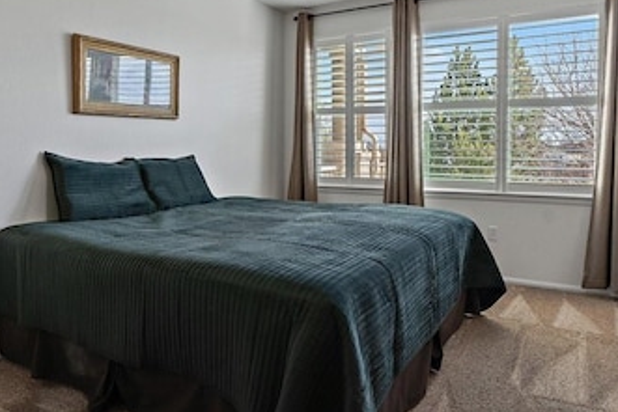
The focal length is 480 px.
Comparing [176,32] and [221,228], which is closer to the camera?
[221,228]

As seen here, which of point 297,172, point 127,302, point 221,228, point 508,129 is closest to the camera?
point 127,302

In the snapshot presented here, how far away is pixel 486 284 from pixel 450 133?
1.63 m

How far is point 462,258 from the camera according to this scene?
9.02 feet

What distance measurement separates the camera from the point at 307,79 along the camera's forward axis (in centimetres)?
467

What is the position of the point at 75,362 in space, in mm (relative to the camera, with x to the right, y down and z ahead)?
(-1044, 689, 2250)

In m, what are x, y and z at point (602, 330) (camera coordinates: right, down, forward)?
(1.78, 0.74, 2.91)

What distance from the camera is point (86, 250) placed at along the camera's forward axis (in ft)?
6.89

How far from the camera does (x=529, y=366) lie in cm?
247

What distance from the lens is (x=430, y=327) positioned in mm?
2178

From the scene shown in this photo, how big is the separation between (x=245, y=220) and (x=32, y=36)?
162 centimetres

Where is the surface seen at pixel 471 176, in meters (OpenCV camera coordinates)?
(1.41, -0.28, 4.06)

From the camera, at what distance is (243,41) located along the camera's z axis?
433cm

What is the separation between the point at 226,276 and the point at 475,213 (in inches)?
115

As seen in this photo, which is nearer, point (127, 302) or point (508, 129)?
point (127, 302)

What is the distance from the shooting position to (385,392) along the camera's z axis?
170 centimetres

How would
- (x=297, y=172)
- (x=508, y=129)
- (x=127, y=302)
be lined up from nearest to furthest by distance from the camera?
(x=127, y=302) → (x=508, y=129) → (x=297, y=172)

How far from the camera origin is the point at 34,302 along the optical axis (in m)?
2.31

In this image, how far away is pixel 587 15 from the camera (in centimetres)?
349

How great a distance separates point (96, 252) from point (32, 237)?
522 mm

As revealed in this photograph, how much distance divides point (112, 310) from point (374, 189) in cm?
299

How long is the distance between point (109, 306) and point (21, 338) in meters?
0.85

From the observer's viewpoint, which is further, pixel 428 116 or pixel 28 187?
pixel 428 116
